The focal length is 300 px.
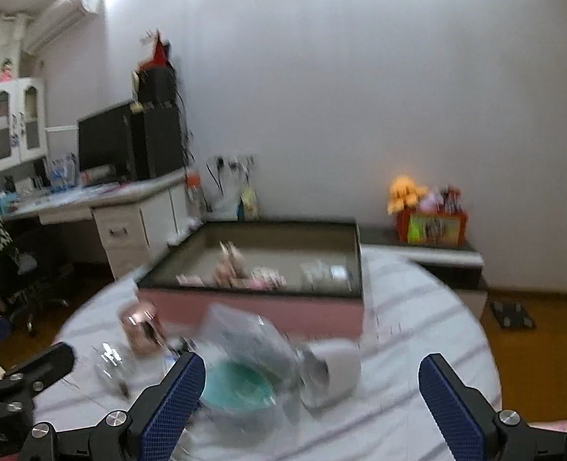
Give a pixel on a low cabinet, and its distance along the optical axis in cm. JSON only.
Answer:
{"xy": [431, 255], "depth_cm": 116.3}

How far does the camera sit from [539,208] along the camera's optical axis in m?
1.244

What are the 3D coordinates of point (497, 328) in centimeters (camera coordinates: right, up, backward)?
(108.9, -46.3, -119.2)

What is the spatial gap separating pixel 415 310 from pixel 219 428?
0.263m

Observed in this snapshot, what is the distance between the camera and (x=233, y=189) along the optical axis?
1.605 meters

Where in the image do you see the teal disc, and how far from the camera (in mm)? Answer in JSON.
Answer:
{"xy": [236, 389], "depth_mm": 210}

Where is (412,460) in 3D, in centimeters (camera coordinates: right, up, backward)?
(9.2, -16.4, -15.6)

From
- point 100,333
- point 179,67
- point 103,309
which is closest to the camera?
point 100,333

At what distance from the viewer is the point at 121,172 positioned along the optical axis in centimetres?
162.4

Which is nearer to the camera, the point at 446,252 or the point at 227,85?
the point at 446,252

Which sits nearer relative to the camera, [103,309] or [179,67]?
[103,309]

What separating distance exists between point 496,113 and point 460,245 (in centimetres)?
73.7

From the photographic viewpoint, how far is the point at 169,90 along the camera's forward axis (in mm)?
1355

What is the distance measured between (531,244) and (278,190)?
1.499m

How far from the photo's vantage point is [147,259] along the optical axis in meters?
1.248

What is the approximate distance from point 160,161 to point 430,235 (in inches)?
52.13

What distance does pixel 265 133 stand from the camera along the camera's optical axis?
148.3 cm

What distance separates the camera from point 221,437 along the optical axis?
0.193 meters

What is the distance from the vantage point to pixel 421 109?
127.3 cm
